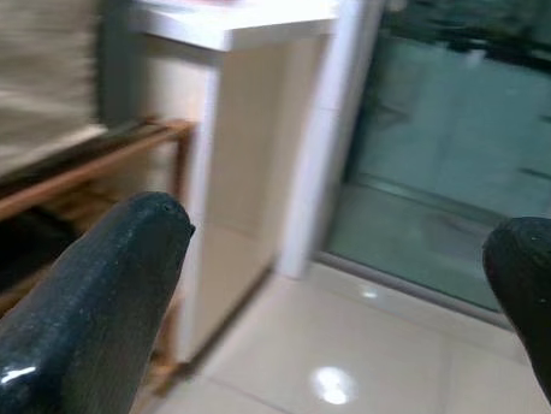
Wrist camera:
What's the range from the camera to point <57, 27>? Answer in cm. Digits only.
49.8
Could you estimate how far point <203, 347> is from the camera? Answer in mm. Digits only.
1136
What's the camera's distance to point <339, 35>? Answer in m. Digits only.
1.091
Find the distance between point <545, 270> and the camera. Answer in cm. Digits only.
7.9
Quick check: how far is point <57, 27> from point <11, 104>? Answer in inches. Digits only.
3.6
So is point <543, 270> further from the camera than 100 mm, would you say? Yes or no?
No.
